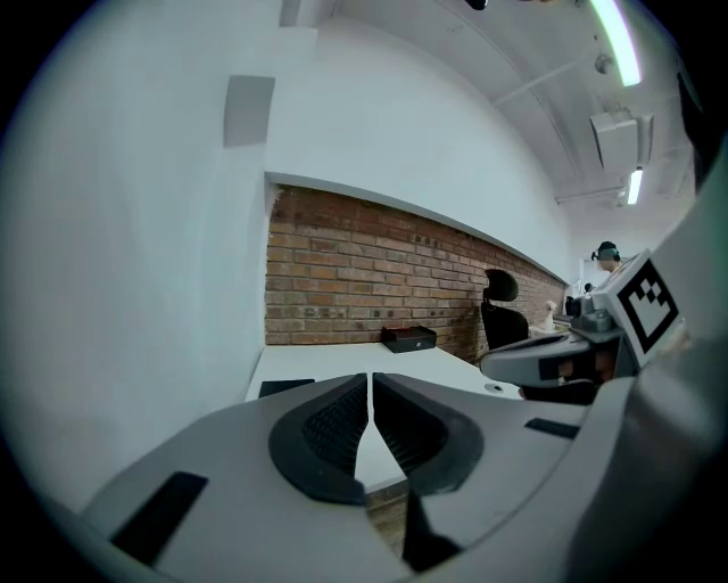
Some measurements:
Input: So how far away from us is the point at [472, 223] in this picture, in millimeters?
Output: ~868 mm
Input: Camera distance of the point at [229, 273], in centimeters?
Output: ~39.9 cm
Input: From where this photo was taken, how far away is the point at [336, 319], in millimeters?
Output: ~761 mm
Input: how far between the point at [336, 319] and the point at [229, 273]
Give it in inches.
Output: ~18.5 in
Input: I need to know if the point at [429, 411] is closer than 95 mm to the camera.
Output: Yes
